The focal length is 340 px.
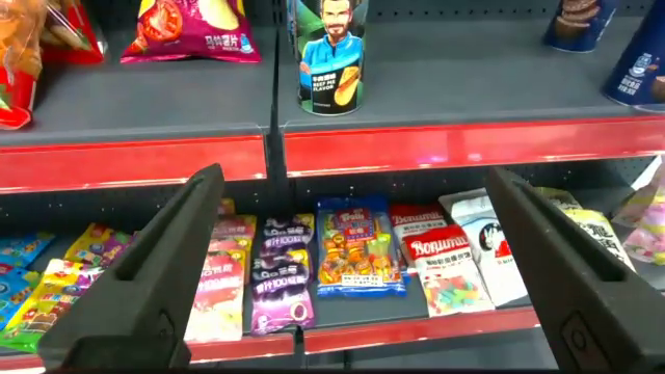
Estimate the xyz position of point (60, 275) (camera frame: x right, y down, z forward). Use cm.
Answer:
(-54.1, 16.7, 66.9)

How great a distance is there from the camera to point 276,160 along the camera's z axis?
1.058ft

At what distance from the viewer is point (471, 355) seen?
0.968 m

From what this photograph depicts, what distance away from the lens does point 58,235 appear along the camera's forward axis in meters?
0.741

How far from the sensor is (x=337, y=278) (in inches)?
24.49

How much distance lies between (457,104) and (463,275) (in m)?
0.409

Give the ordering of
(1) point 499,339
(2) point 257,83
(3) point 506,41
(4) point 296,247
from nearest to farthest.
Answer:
(2) point 257,83, (3) point 506,41, (4) point 296,247, (1) point 499,339

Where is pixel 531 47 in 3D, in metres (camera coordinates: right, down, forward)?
(0.269, -0.197, 0.468)

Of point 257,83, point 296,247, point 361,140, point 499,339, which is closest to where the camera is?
point 361,140

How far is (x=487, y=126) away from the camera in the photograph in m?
0.320

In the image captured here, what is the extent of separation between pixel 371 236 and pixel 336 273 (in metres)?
0.113

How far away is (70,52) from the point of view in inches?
16.36

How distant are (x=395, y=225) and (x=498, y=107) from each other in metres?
0.427

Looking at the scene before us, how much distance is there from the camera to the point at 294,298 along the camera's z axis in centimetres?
60.9

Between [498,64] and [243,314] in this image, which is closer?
[498,64]

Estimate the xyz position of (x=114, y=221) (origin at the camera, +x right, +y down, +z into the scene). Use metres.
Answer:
(-0.497, 0.069, 0.768)

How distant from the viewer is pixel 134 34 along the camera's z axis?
1.573 feet

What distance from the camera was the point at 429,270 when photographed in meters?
0.647

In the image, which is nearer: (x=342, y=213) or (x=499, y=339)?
(x=342, y=213)

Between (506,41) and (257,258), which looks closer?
(506,41)

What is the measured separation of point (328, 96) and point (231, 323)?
44.9cm

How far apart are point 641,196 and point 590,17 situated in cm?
46.6

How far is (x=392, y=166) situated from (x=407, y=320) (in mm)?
384
